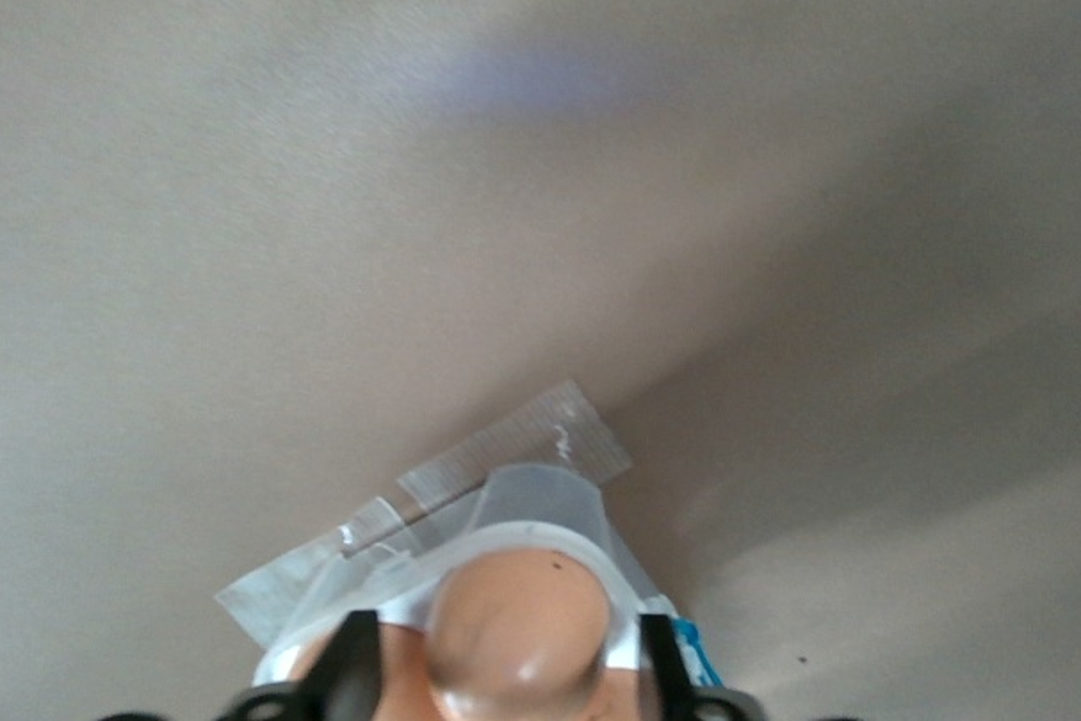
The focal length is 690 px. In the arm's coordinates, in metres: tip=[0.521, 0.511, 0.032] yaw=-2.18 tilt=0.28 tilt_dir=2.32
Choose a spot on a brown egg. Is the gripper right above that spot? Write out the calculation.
Brown egg: pixel (520, 616)
Going straight down, the gripper lands at: (512, 647)
Offset right in the picture ≈ 0.003 m
Offset up in the picture ≈ 0.017 m
Picture right, in the arm's axes = (cos(yaw), sin(yaw)) = (cos(-2.18), sin(-2.18)) = (-0.572, -0.820)
Picture up, in the arm's axes = (-sin(yaw), cos(yaw)) = (0.820, -0.572)
Move = offset right × picture right + offset up × picture up = 0.003 × (-0.572, -0.820) + 0.017 × (0.820, -0.572) = (0.012, -0.012) m
Goal = tip + move = (0.521, 0.511) + (0.012, -0.012) = (0.533, 0.499) m
Distance to move = √(0.012² + (-0.012)²) = 0.017 m
Lined up (within 0.02 m)? 0.017 < 0.02, so yes
